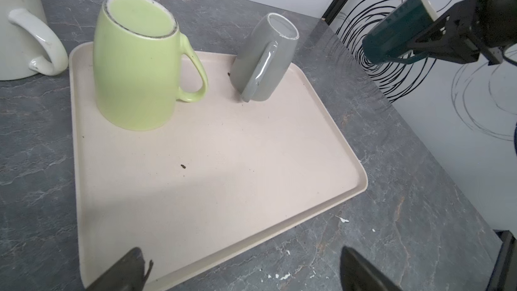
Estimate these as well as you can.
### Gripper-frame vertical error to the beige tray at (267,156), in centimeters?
down by 6.9 cm

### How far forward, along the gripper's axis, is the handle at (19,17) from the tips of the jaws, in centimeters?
about 13.1 cm

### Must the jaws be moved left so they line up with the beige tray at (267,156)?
no

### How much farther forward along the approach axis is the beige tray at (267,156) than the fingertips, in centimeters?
about 18.9 cm

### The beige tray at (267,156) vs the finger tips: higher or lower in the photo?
higher

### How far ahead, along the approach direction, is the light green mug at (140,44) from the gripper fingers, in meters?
about 0.119 m

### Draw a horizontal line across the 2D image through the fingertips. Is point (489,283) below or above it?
below

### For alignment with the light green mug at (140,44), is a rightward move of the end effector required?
no

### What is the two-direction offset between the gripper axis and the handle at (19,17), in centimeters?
left by 18.3 cm, up by 9.2 cm

